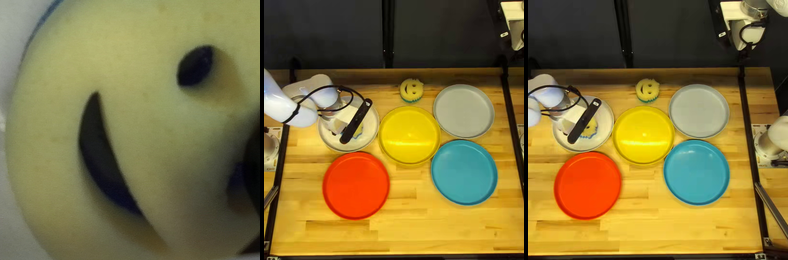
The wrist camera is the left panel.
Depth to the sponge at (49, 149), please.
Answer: 15.4 cm
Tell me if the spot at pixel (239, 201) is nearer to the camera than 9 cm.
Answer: no
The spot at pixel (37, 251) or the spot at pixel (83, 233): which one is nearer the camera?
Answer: the spot at pixel (83, 233)
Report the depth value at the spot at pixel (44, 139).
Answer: 15.4 cm
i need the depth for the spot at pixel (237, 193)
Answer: 16.1 cm
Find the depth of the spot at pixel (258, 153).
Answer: 14.5 cm
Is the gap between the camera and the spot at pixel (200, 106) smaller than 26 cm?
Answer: yes
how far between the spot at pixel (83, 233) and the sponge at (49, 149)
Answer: 2.7 cm
